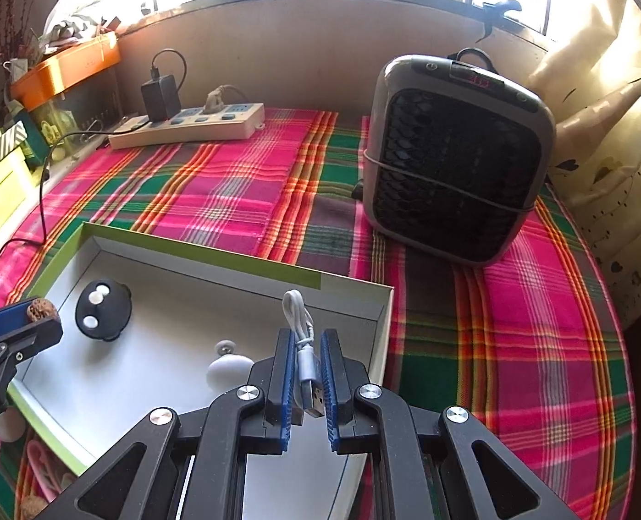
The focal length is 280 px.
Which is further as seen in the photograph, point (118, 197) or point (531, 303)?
point (118, 197)

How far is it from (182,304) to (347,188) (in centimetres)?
17.2

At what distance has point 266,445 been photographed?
0.198 ft

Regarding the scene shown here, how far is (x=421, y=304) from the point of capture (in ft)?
0.570

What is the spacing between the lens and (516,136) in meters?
0.113

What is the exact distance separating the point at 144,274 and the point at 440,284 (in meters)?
0.212

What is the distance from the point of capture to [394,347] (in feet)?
0.508

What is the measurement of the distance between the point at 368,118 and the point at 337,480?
42.0cm

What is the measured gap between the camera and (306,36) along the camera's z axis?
1.116 feet

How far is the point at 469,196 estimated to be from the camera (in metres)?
0.149

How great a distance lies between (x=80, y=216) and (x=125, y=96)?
0.396 metres

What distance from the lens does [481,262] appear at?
175 mm

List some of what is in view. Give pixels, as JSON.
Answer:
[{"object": "bundled white USB cable", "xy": [304, 344]}]

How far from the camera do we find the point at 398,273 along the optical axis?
19.0 centimetres

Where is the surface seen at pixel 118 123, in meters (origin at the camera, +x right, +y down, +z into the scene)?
(-0.429, -0.299, 0.441)

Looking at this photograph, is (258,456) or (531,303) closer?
(258,456)

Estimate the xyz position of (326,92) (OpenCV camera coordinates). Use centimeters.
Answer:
(1.4, -27.4, 40.4)

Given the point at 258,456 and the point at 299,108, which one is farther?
the point at 299,108
